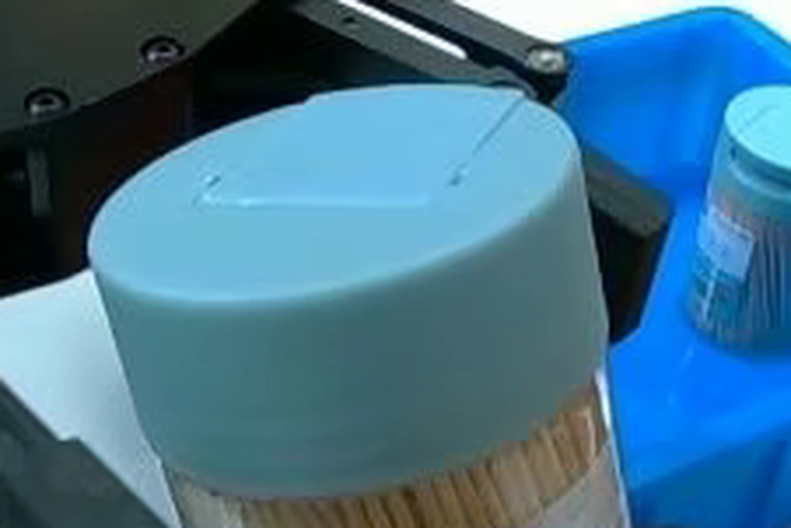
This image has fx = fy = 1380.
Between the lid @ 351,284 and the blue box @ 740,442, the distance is 26.4 centimeters.
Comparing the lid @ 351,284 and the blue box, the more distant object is the blue box.
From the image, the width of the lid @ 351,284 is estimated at 4.1 centimeters.
